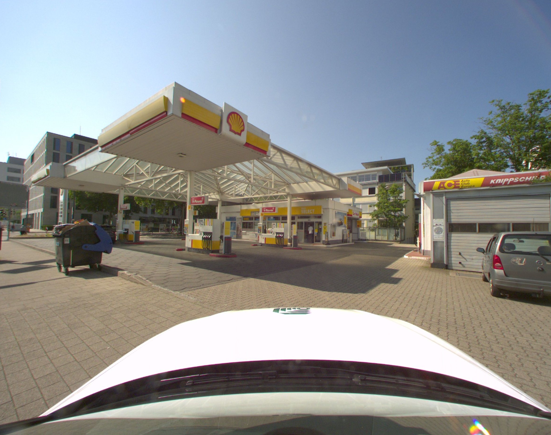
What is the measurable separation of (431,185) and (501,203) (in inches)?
170

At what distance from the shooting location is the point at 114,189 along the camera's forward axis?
2322 centimetres

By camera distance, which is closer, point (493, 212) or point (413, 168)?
point (493, 212)

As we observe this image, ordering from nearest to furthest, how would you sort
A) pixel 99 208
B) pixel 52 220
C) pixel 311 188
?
1. pixel 311 188
2. pixel 99 208
3. pixel 52 220

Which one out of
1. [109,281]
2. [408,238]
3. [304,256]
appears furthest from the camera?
[408,238]

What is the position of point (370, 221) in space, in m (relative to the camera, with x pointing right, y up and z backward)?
(15.03, -0.65, -34.92)

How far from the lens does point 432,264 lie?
9.56 m

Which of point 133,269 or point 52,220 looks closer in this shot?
point 133,269

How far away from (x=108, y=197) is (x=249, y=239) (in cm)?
5212

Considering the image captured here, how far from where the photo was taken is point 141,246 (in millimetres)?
16870

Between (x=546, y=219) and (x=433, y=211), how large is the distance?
3.45m

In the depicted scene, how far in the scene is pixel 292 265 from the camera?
31.4 ft

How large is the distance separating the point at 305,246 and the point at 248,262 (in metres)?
10.5

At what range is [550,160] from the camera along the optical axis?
2420 cm

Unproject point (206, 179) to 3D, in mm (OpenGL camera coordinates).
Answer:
(-7678, 4193, -26273)

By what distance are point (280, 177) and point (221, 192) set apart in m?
10.9

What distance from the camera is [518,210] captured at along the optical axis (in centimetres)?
807

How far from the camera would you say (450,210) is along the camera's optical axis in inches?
368

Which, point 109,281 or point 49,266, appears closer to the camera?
point 109,281

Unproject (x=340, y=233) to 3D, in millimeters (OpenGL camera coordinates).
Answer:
(7036, -1708, -24090)

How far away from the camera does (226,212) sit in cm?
3054

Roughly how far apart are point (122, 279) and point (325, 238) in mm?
17436

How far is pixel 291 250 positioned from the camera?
16134mm
